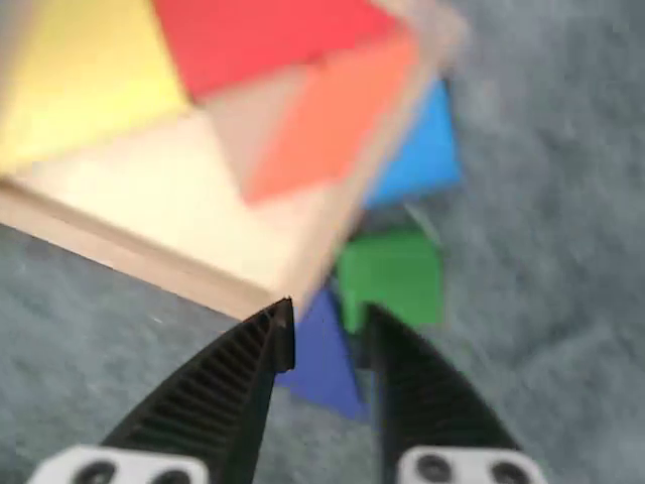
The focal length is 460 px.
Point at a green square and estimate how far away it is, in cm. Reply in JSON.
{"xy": [390, 269], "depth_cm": 16.0}
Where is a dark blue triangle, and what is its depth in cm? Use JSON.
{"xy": [324, 378], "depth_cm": 17.3}
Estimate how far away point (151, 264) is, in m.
0.15
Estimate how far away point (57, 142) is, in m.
0.14
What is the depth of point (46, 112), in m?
0.14
